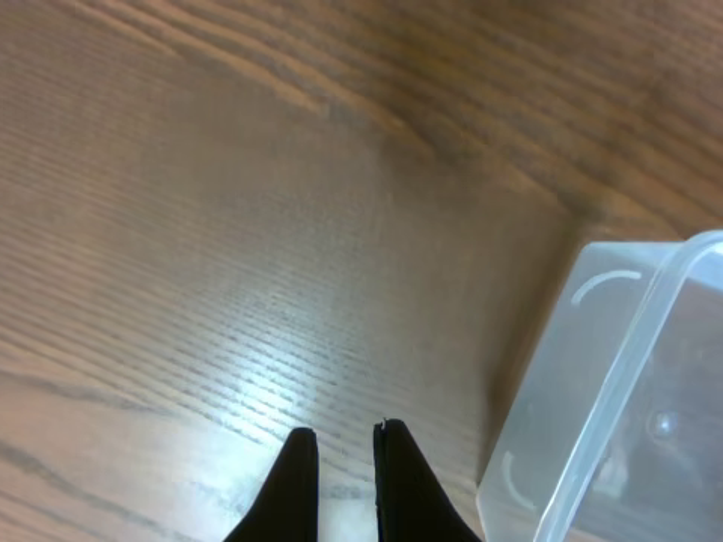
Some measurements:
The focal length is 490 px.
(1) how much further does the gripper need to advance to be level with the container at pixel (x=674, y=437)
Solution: Around 135 mm to go.
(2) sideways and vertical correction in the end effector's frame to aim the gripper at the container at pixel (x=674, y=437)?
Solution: Shift 173 mm right and 133 mm down.
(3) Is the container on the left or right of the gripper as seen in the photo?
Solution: Going by the photo, right.
